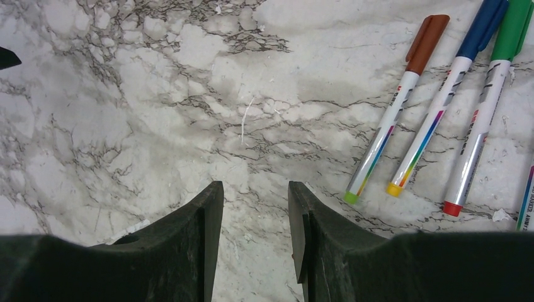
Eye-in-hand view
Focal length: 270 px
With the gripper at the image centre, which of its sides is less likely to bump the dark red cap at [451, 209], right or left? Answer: left
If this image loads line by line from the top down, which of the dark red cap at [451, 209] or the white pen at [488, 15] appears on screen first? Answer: the white pen
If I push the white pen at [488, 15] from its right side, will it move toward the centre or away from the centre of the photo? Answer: toward the centre
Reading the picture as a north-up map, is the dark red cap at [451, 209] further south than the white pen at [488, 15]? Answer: yes
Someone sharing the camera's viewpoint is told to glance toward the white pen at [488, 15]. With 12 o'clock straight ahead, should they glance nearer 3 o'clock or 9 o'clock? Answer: 3 o'clock
